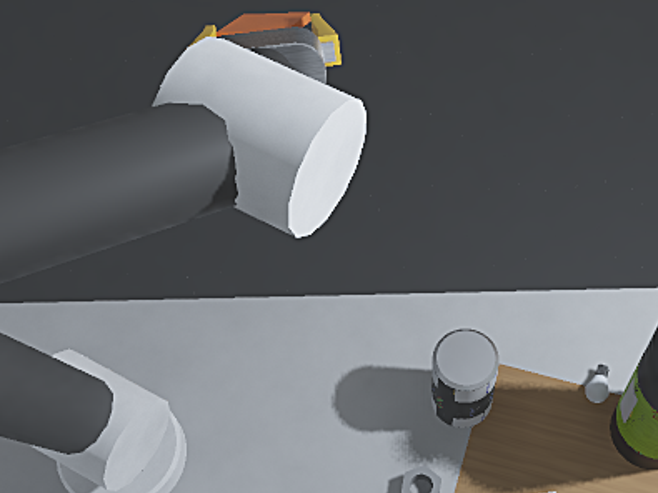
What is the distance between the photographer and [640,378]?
0.901 metres

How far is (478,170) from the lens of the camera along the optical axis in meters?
1.937

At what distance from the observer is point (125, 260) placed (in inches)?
74.94

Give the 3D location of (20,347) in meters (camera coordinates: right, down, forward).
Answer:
(-0.233, 0.077, 0.788)

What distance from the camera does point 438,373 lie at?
969 mm

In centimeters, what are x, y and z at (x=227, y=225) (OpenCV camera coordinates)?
(-18.9, -3.9, 192.2)

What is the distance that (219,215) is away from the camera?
193.5 cm

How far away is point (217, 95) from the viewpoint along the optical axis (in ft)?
2.050

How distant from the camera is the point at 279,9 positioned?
85.45 inches

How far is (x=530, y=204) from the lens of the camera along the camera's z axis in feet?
6.207

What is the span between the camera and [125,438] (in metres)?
0.928
